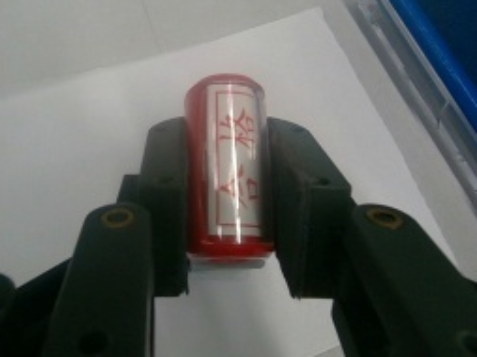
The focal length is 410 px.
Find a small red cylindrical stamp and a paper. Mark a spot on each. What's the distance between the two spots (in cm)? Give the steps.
Small red cylindrical stamp: pixel (224, 102), depth ≈ 9.7 cm
Paper: pixel (30, 155), depth ≈ 13.5 cm
Difference across the image ≈ 6.2 cm
Depth difference = 13.5 - 9.7 = 3.8 cm
Total distance = √(difference across the image² + depth difference²) = √(6.2² + 3.8²) = 7.3 cm
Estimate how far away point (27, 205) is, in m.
0.130
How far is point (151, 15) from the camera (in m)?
0.157
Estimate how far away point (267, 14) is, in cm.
15.8
